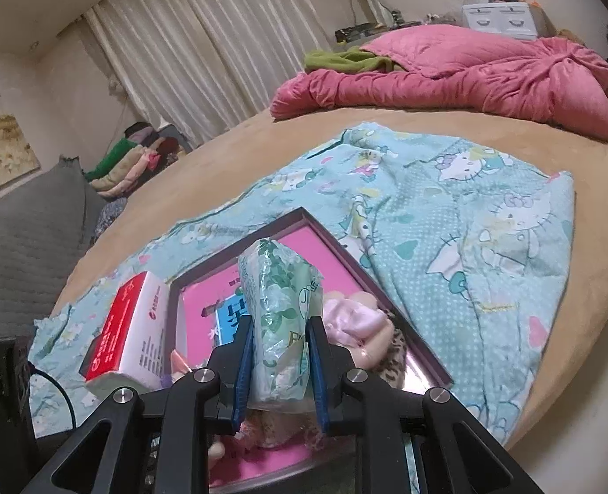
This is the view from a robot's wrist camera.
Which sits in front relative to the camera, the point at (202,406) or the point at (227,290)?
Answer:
point at (202,406)
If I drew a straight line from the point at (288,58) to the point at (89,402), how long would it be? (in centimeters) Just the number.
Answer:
319
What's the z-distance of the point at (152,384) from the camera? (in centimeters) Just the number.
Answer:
21
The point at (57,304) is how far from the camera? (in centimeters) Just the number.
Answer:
67
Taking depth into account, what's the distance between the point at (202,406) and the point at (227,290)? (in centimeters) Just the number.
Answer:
29
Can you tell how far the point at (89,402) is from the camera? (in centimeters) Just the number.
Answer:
28
